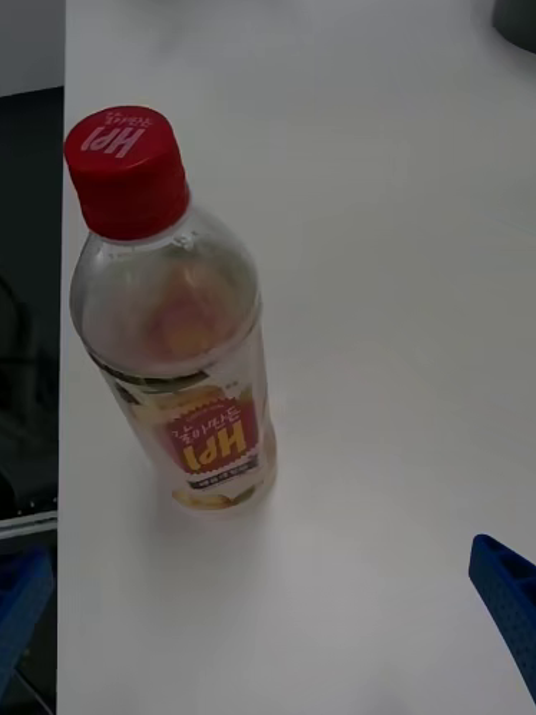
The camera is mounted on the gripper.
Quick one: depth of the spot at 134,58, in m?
Approximately 0.573 metres.
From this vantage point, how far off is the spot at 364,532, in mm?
Approximately 296 millimetres.
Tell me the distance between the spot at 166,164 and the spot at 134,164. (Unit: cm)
Approximately 1.0 centimetres.
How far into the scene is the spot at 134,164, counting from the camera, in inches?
Approximately 6.0 inches.
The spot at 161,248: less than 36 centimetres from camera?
Yep.
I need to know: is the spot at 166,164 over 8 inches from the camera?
Nope.
